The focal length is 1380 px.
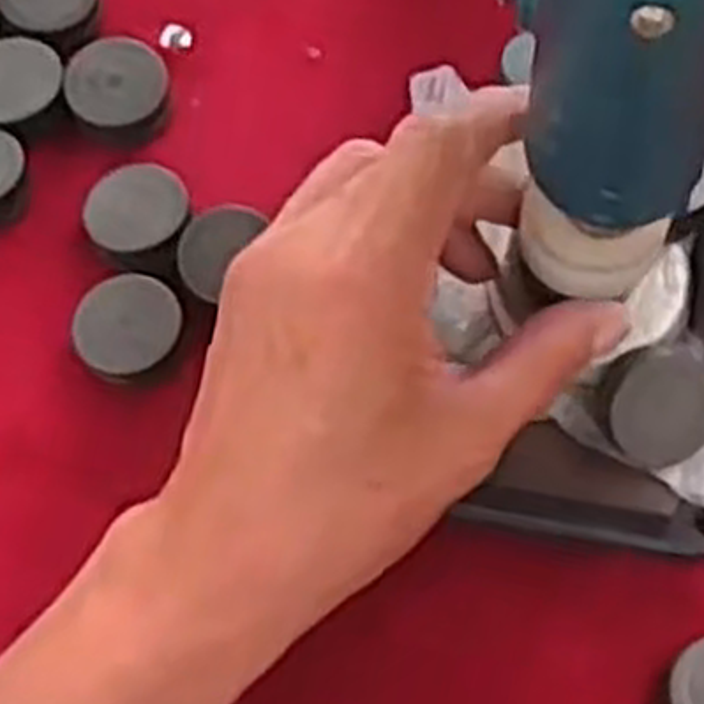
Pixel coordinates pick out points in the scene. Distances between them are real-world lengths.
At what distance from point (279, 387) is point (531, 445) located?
0.096 m

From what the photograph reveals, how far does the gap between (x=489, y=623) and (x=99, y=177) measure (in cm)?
19.3

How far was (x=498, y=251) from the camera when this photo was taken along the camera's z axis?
0.403 meters

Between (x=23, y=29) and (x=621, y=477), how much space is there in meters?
0.251

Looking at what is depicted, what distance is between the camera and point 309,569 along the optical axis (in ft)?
1.102

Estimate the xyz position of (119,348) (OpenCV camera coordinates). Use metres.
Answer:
(-0.070, -0.001, 0.432)

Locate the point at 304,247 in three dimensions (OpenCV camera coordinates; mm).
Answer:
(-11, -25, 333)

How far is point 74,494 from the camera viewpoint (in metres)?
0.433

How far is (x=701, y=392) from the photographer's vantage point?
0.384 meters

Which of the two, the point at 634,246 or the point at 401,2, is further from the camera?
the point at 401,2

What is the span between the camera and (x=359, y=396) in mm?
325

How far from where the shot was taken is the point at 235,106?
482 millimetres

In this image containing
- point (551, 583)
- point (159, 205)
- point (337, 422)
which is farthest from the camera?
point (159, 205)

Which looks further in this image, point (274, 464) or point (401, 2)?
point (401, 2)

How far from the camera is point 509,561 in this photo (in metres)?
0.412

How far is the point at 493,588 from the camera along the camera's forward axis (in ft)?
1.351

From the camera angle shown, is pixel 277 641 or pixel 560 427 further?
pixel 560 427

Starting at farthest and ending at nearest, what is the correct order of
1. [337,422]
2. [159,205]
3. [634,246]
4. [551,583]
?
[159,205] > [551,583] > [634,246] > [337,422]

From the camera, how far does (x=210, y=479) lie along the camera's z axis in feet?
1.128

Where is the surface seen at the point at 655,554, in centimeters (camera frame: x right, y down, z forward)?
(9.1, 6.1, 40.9)

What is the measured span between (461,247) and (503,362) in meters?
0.048

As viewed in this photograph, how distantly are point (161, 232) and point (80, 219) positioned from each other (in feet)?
0.097

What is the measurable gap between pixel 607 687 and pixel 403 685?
61mm
